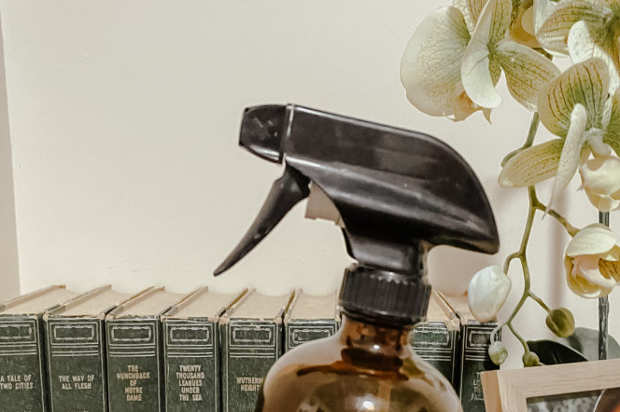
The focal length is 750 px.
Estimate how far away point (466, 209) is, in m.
0.262
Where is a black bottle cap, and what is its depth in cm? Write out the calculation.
Position in the image: (384, 295)
Edges: (340, 287), (428, 304)
Span in pixels = √((428 − 340)² + (304 − 287)²) = 90 px
True span ≈ 3.1 cm
Distance from the camera = focal length × true span ÷ span in pixels = 750 × 3.1 ÷ 90 = 25.8 cm
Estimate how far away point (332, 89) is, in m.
0.489
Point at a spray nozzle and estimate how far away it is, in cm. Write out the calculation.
Position in the image: (371, 199)
Edges: (241, 124), (493, 252)
Span in pixels = √((493 − 241)² + (252 − 124)²) = 283 px
True span ≈ 9.7 cm
Distance from the camera = focal length × true span ÷ span in pixels = 750 × 9.7 ÷ 283 = 25.7 cm
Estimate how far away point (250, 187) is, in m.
0.501
